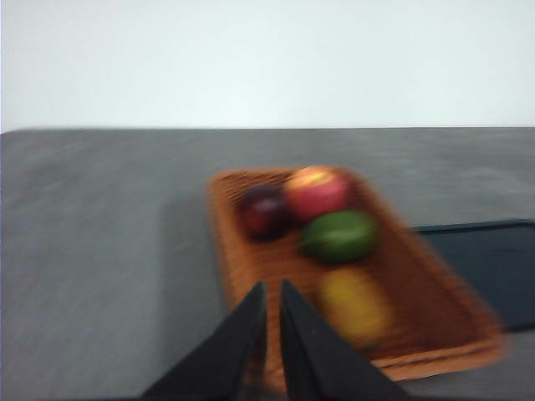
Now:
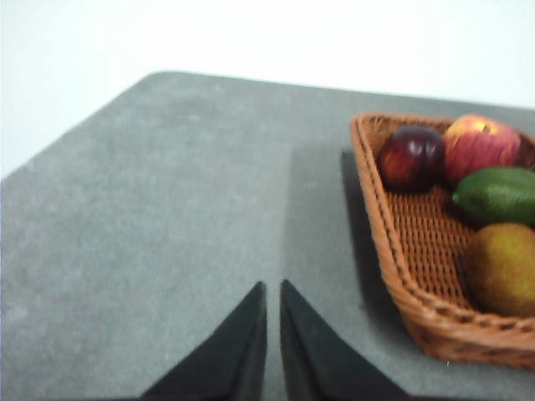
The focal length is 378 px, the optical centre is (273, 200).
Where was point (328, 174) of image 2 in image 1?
[197, 231]
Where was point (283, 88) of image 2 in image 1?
[144, 134]
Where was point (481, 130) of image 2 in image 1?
[318, 181]
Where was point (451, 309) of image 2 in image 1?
hidden
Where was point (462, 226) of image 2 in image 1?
[314, 265]
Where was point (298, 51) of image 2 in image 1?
[154, 98]
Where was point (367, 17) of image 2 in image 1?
[215, 64]
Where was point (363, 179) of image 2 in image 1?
[223, 248]
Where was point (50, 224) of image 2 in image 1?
out of view
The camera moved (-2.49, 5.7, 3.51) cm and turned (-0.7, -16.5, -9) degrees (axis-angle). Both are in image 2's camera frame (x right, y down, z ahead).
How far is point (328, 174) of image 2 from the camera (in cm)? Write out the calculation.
Match in image 1: (197, 231)
Lens distortion: small
Without the rotation = (197, 231) rotated by (0.7, 16.5, 9) degrees = (303, 222)
Disparity in y = 222 - 174 = 48 px
Pixels from centre = 222 - 200 = 22 px
Depth = (focal length * move down - pixels from centre * move ahead) / disparity = (378 * 5.7 - 22 * 3.51) / 48 = (2154.6 - 77.22) / 48 = 2077.38 / 48 = 43.3 cm
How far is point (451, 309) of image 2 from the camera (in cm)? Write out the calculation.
Match in image 1: hidden, so can't triangulate
Depth: about 19.3 cm
